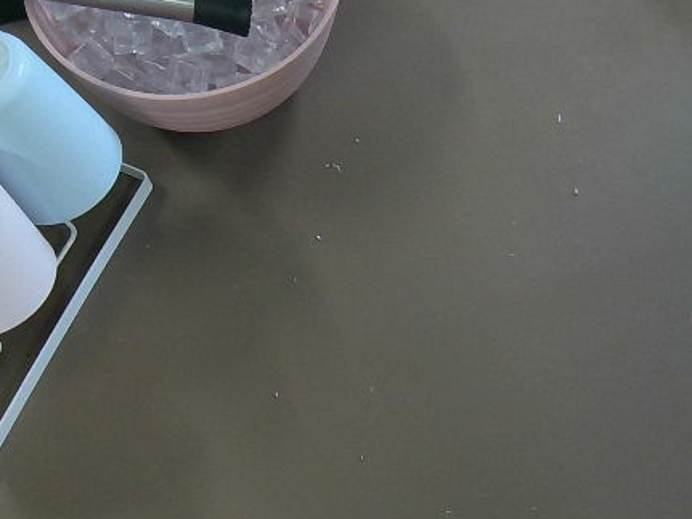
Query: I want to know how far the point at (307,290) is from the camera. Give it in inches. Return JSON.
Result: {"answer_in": 19.4}
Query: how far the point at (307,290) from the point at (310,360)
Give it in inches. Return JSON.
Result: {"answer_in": 1.9}
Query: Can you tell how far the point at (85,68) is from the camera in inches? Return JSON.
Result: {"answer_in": 18.8}
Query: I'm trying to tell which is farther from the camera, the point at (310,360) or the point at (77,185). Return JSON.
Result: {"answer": "point at (310,360)"}
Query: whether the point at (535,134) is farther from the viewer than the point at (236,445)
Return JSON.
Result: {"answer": true}
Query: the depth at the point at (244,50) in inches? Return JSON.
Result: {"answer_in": 20.1}
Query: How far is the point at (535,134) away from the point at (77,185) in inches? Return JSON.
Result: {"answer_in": 12.3}
